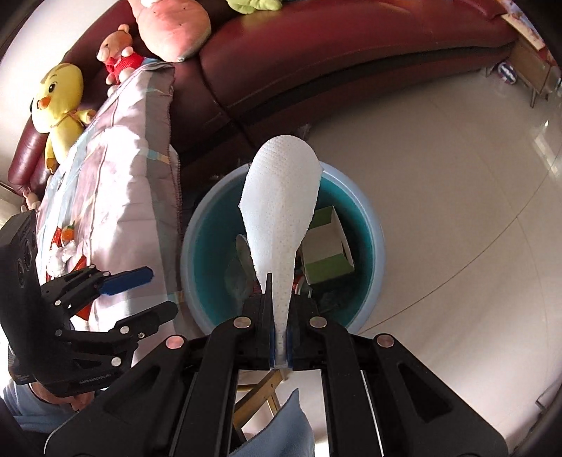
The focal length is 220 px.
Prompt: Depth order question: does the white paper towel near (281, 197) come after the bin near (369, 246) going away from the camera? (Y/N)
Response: N

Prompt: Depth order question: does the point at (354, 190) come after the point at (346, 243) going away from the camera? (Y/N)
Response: N

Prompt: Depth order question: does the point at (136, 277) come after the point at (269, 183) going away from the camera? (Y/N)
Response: Y

